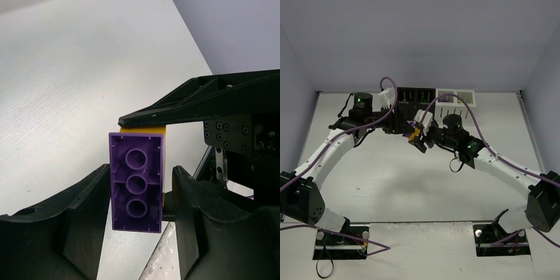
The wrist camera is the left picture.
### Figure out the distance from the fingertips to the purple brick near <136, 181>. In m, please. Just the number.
0.009

